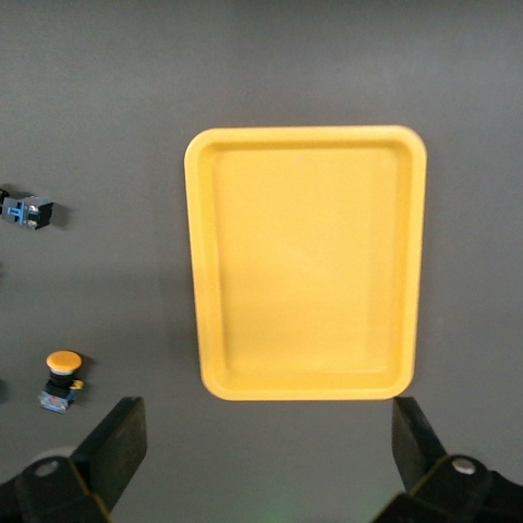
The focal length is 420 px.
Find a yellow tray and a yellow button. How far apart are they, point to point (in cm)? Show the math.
Yellow tray: at (305, 215), depth ≈ 50.4 cm
Yellow button: at (63, 362), depth ≈ 54.3 cm
Offset in the image plane ≈ 36.3 cm
Depth offset = 54.3 - 50.4 = 3.9 cm
Distance = √(offset in the image plane² + depth offset²) = √(36.3² + 3.9²) = 36.5 cm
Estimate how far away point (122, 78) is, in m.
0.472
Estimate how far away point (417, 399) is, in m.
0.571
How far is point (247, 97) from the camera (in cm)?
47.3
